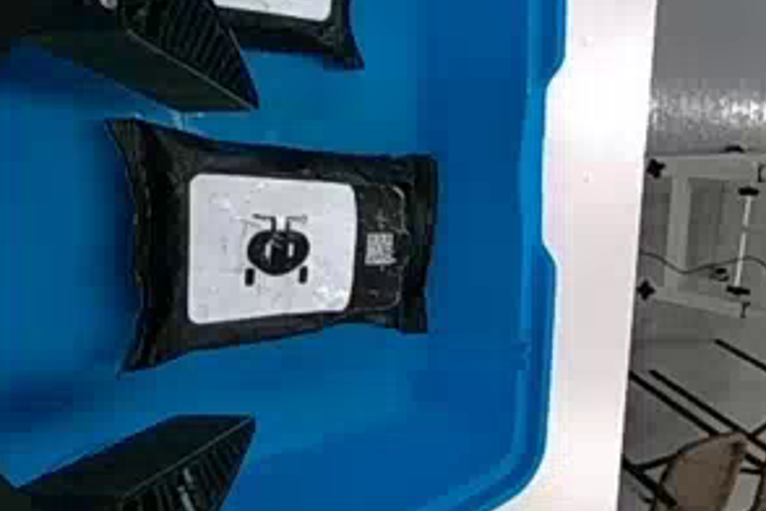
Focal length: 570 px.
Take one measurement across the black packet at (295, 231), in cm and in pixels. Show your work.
Real span ≈ 13.4 cm
Edge pixels: (132, 244), (434, 221)
Span in the image = √((434 − 132)² + (244 − 221)²) = 303 px
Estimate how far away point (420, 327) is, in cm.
29.5
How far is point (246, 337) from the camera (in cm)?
21.9
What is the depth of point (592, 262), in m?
0.418
